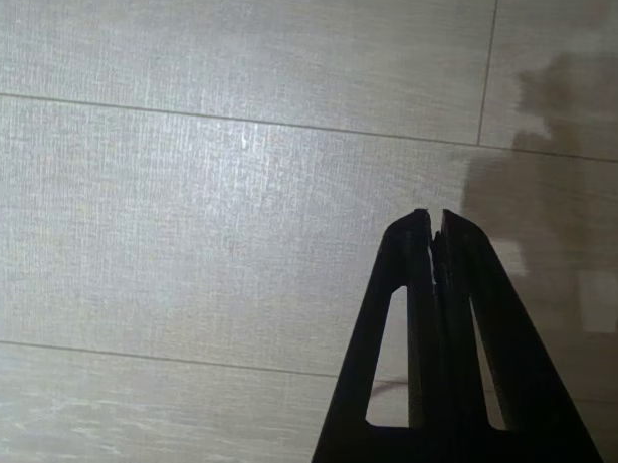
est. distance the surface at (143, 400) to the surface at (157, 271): 0.110 metres
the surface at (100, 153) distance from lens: 0.516 metres
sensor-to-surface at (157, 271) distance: 0.526 metres
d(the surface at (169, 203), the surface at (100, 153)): 0.063 metres
